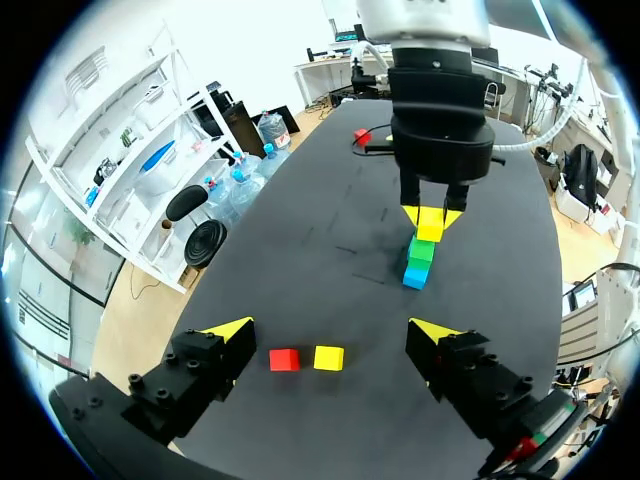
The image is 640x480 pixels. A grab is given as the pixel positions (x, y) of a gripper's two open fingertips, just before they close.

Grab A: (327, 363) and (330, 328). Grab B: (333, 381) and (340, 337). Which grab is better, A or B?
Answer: B

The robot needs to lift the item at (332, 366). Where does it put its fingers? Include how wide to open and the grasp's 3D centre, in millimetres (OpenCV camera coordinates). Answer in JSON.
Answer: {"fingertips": [[312, 357], [350, 359]], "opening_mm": 53, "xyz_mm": [2, 150, 250]}

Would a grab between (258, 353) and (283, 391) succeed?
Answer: No

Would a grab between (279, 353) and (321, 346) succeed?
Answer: No

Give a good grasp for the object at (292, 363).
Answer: [[274, 378], [299, 341]]

